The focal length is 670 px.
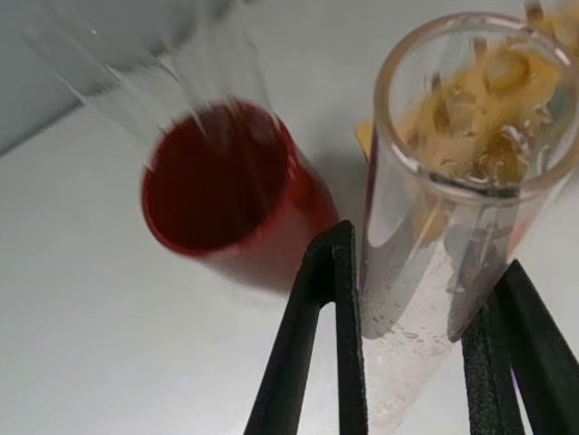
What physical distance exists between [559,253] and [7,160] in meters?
0.39

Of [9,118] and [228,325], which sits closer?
[228,325]

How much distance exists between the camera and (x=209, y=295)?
1.351 ft

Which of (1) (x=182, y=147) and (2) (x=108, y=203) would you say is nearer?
(1) (x=182, y=147)

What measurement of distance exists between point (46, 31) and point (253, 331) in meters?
0.23

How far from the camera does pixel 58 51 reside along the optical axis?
0.46 metres

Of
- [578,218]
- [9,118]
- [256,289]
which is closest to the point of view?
[578,218]

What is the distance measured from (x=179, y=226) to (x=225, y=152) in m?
0.04

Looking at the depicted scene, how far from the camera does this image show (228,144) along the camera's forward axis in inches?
13.88

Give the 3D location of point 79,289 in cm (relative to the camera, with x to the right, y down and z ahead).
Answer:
(-13.6, 4.8, 45.0)

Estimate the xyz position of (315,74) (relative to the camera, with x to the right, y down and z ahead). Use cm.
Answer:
(1.8, -9.1, 43.7)

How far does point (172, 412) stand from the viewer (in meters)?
0.40

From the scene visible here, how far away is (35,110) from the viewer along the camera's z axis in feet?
1.64

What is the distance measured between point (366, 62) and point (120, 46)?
172 millimetres

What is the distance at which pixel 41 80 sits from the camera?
47.8 cm

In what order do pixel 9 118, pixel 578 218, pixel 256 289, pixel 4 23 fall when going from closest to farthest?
pixel 578 218 < pixel 256 289 < pixel 4 23 < pixel 9 118

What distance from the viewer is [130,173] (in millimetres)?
468

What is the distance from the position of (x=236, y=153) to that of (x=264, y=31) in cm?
14.2

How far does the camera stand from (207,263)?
0.32 metres

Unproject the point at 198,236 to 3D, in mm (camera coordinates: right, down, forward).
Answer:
(-47, 11, 358)

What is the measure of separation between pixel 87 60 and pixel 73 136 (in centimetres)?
5.6

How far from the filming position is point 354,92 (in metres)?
0.42
